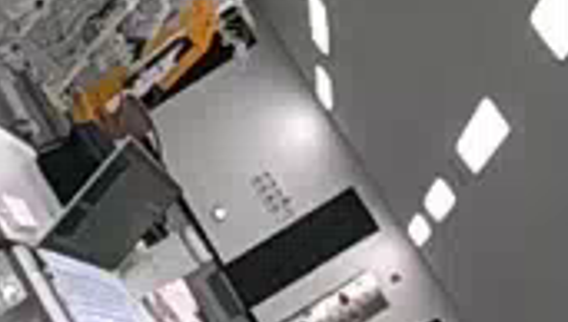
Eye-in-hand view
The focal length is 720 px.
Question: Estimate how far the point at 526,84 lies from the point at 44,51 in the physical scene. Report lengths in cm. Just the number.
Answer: 339

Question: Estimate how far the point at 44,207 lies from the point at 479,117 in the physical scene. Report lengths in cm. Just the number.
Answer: 423

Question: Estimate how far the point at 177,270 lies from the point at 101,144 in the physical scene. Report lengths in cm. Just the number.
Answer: 32

